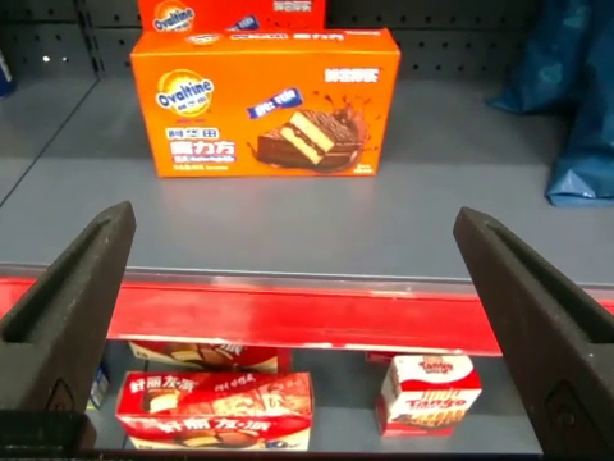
(1) camera to point (583, 310) distance pls
A rough figure will do. Reply in plain English.
Solution: Roughly 9cm.
(2) Range to point (380, 121)? A rough figure will do. Reply in plain English.
Solution: 29cm or so.
(3) Can you tell how far point (100, 295) is from the camera? A rough figure will do. Reply in plain English.
Solution: 9cm from the camera.
(4) Is point (88, 275) at a shallower depth than point (395, 211)? Answer yes or no.
Solution: yes
(5) I'd like the distance from the camera to point (259, 232). A rough figure will do. Reply in plain English.
Solution: About 28cm from the camera.
(6) Point (100, 295) and point (395, 211): distance? A rough figure will do. Reply in plain English.
Solution: I'd say 23cm.
(7) Depth to point (181, 299), please. A rough figure will do. Reply in plain English.
Solution: Close to 25cm.
